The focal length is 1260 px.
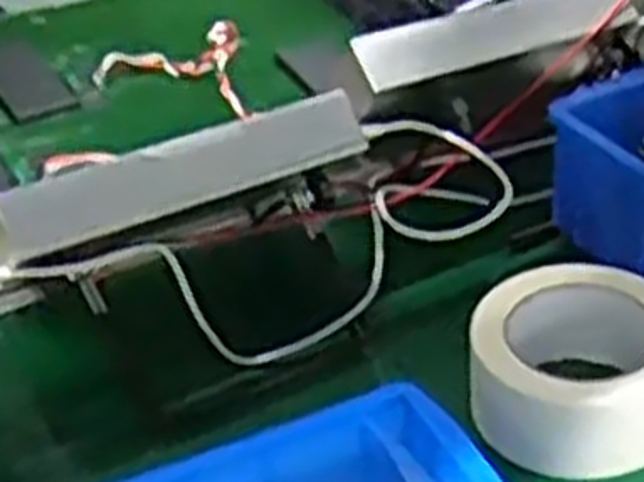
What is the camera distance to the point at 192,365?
2.265 ft

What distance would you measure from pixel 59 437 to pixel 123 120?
0.250 metres

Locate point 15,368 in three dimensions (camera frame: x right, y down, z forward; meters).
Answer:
(-0.164, 0.072, 0.739)

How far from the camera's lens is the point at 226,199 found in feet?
2.289

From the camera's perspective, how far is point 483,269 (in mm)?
764

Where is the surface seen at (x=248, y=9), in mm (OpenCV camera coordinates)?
(-53, -179, 1042)

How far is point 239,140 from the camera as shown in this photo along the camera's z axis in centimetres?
67.3

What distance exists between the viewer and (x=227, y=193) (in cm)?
69.1

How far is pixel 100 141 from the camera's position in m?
0.884

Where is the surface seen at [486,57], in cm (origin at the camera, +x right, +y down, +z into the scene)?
(9.6, -10.6, 74.1)

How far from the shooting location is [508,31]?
2.434 ft

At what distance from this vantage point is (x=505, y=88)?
767mm

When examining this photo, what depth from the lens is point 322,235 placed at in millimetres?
710
